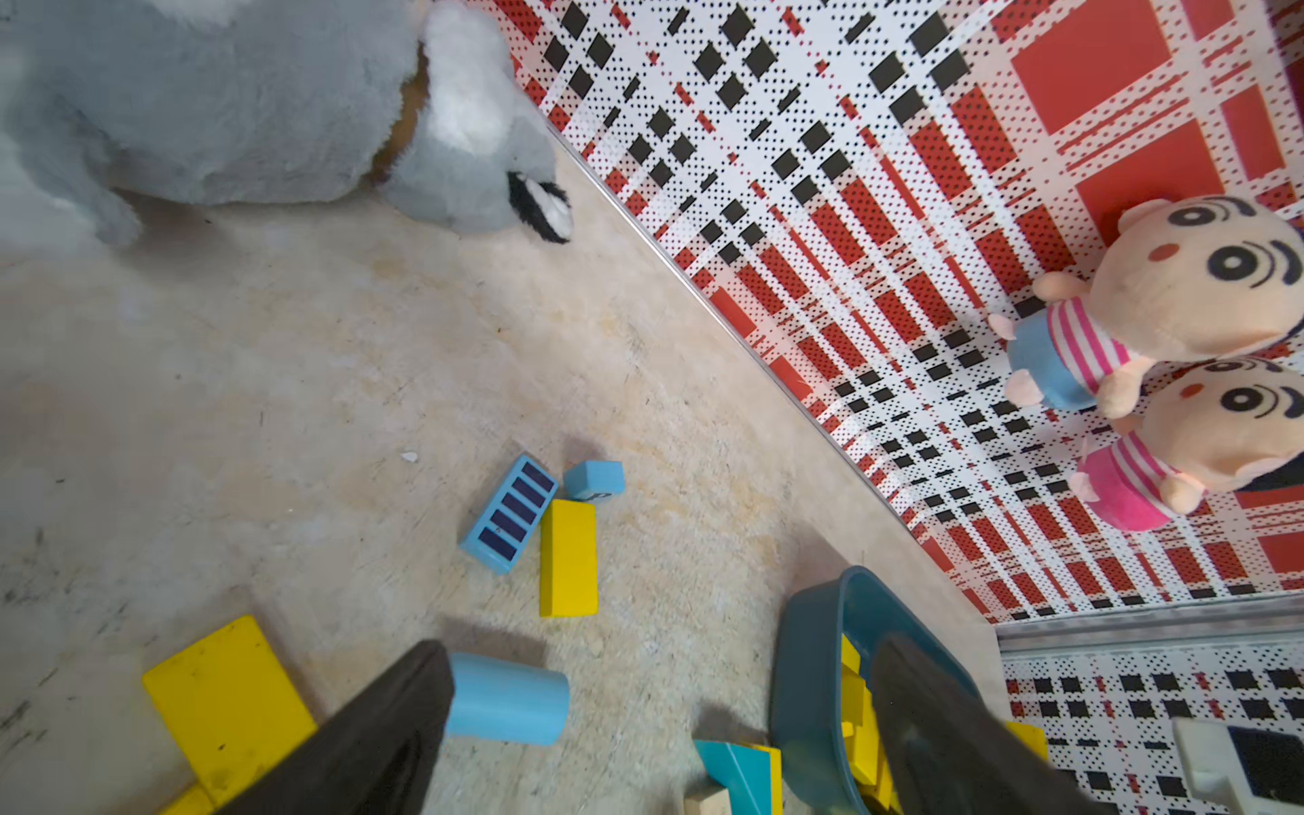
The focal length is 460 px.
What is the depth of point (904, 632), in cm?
41.6
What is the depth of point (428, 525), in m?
0.237
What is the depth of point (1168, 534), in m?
0.569
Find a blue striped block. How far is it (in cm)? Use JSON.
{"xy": [509, 514], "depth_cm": 25.3}
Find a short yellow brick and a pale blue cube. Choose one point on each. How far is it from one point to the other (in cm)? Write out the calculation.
Short yellow brick: pixel (568, 557), depth ≈ 26.6 cm
Pale blue cube: pixel (593, 479), depth ≈ 28.2 cm
Gap in the image plane ≈ 4.1 cm
Depth gap = 28.2 - 26.6 = 1.6 cm
Distance = √(gap in the image plane² + depth gap²) = √(4.1² + 1.6²) = 4.4 cm
